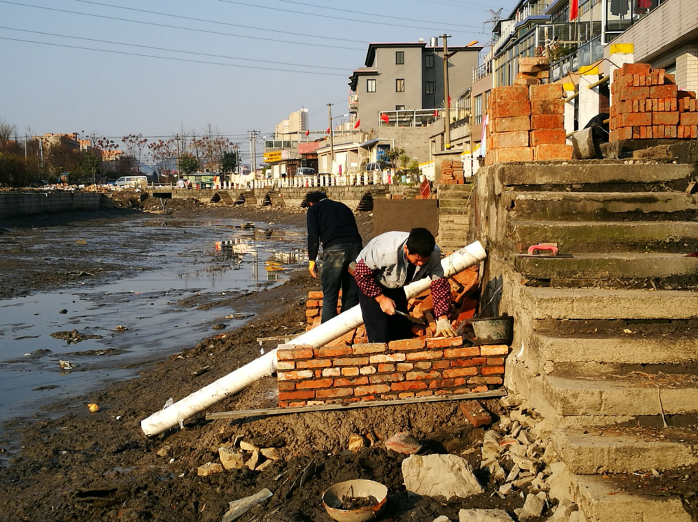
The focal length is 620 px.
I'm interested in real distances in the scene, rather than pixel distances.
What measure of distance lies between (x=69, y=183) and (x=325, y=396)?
61.4 metres

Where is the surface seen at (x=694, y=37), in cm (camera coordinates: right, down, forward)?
(639, -413, 1151)

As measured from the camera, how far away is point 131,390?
20.4 feet

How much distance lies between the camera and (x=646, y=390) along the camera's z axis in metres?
3.53

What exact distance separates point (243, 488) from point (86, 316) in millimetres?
7301

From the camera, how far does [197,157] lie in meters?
78.8

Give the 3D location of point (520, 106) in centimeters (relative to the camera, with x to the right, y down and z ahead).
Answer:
(163, -147, 592)

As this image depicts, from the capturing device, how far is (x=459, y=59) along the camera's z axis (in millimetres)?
56312

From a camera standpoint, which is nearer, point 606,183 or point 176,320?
point 606,183

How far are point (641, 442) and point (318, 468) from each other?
1846 mm

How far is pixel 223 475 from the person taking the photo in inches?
155

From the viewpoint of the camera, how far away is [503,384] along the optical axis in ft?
15.1

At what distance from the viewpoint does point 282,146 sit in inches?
2911

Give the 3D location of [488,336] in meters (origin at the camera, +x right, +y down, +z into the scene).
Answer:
(1.02, 0.55, 4.54)

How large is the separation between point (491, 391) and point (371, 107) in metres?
54.3

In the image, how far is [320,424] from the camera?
4234 millimetres

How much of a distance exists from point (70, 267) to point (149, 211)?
32.8 m

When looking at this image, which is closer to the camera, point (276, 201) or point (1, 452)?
point (1, 452)

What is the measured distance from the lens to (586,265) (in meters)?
4.21

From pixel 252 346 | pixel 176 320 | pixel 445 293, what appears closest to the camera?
pixel 445 293

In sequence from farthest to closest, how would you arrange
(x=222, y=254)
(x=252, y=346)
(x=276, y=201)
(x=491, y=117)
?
(x=276, y=201) → (x=222, y=254) → (x=252, y=346) → (x=491, y=117)

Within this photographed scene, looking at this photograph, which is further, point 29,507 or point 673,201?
point 673,201

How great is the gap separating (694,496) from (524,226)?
6.92ft
